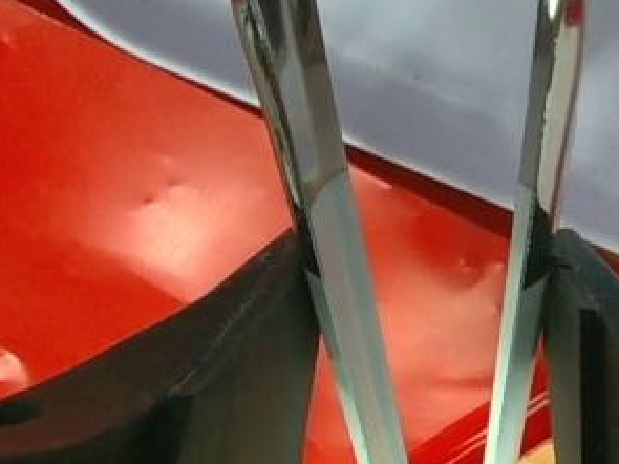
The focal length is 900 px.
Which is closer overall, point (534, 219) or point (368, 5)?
point (534, 219)

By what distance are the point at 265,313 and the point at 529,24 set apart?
7.7cm

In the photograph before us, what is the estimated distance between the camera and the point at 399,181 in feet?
0.59

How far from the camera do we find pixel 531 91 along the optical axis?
0.16 meters

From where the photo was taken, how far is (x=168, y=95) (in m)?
0.18

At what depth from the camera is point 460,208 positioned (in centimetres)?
18.2

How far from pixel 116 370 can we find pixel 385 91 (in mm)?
90

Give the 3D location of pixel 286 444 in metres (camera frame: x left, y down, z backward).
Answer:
(0.002, 0.026, -0.116)

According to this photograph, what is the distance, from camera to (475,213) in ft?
0.60

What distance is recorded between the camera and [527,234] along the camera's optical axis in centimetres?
13.2

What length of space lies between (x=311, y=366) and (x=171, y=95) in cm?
7.2

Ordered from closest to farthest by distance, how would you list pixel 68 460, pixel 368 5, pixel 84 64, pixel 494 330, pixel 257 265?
pixel 68 460 → pixel 257 265 → pixel 368 5 → pixel 84 64 → pixel 494 330

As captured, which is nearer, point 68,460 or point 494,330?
point 68,460

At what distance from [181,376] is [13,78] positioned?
0.380 ft

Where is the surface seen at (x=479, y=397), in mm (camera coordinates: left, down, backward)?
(-48, 46, -254)

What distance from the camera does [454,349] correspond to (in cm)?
23.8

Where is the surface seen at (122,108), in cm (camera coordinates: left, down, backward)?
(3.6, -2.5, -18.7)

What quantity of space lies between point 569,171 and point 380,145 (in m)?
0.04

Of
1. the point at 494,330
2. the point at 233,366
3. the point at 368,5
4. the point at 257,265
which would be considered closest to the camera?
the point at 233,366

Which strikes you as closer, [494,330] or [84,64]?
[84,64]

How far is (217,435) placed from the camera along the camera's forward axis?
8.7 centimetres

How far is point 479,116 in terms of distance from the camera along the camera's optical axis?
0.556 feet

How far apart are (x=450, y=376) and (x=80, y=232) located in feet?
0.34
